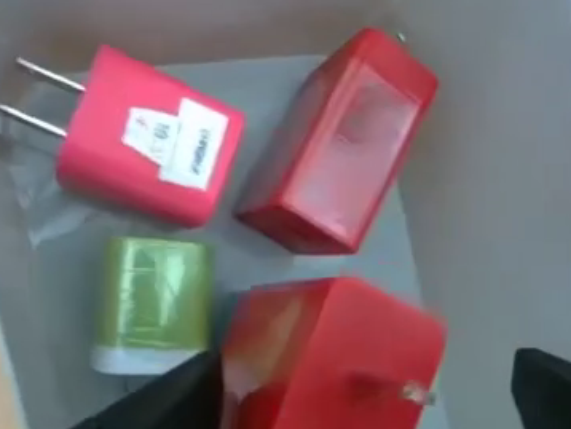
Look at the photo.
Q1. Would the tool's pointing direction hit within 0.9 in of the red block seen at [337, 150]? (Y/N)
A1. N

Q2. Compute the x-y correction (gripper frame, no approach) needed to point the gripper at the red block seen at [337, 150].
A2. 0.6 cm left, 4.1 cm up

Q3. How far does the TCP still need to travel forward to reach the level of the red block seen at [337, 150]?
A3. 3.6 cm

